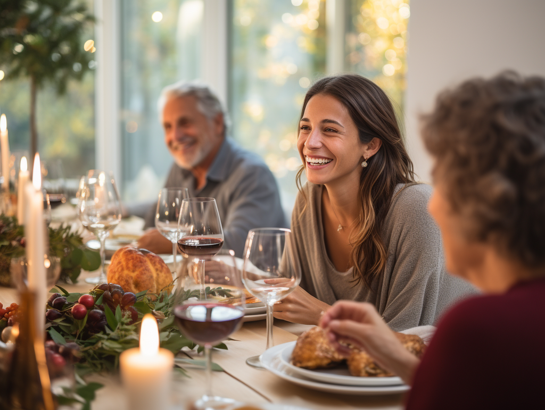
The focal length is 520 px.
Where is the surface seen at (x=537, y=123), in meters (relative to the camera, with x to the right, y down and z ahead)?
(0.31, -0.10, 0.62)

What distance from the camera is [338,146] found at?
163 centimetres

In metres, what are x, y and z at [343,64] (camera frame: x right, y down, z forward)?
(0.53, -1.04, 3.88)

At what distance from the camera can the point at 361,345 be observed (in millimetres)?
840

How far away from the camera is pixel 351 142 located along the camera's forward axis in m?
1.64

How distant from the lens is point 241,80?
16.3 ft

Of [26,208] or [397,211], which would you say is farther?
[397,211]

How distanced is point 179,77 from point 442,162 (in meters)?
4.87

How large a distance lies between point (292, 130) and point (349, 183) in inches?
106

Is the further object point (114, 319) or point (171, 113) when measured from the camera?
point (171, 113)

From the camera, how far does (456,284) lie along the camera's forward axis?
62.9 inches

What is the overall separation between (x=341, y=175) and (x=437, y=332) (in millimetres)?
1069

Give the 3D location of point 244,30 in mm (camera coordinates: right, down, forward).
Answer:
(-258, -1614, 4820)

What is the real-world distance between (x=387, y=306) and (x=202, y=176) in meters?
1.99

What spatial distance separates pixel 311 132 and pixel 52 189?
124 cm

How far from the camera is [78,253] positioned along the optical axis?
1640 mm

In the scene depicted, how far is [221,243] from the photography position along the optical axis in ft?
4.33

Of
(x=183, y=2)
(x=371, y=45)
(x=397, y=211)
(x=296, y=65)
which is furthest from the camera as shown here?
(x=183, y=2)

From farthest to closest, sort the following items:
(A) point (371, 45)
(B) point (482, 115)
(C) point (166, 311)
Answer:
(A) point (371, 45), (C) point (166, 311), (B) point (482, 115)

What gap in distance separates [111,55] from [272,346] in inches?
187

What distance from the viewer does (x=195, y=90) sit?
325cm

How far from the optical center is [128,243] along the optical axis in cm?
209

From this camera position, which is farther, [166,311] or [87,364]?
[166,311]
